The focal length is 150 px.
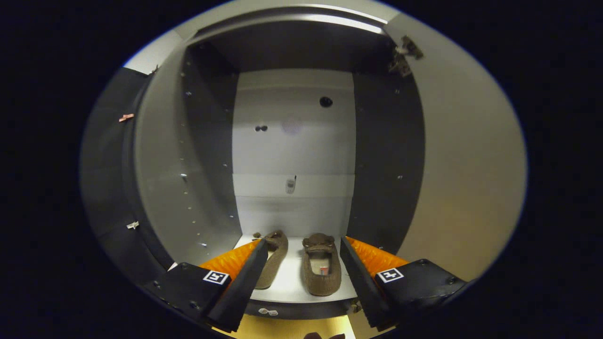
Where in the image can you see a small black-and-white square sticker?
[215,277]

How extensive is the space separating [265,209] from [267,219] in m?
0.04

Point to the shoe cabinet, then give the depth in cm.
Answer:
(292, 141), 39.6 cm

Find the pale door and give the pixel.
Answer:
(466,179)

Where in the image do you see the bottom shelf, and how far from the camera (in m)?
(292, 286), 0.237 m

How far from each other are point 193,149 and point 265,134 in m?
0.20

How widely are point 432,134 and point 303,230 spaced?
1.412 feet

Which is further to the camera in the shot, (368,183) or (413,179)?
(368,183)

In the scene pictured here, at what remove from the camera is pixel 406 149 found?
18.1cm

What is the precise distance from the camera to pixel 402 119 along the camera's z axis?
0.593 ft

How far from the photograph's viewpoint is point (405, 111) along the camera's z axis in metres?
0.17

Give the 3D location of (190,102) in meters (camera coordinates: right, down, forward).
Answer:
(-0.205, -0.149, 0.187)

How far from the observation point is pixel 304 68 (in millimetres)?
358

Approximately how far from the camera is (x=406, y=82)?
143mm

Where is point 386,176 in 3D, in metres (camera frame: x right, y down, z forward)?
(0.142, 0.001, 0.244)

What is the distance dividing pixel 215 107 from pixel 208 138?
0.09 m

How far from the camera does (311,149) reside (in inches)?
15.72

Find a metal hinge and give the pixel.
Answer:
(401, 54)

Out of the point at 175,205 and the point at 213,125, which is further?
the point at 213,125

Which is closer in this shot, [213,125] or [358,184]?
[213,125]

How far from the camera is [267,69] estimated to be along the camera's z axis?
35.6cm

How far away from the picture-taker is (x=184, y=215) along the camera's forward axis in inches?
7.65
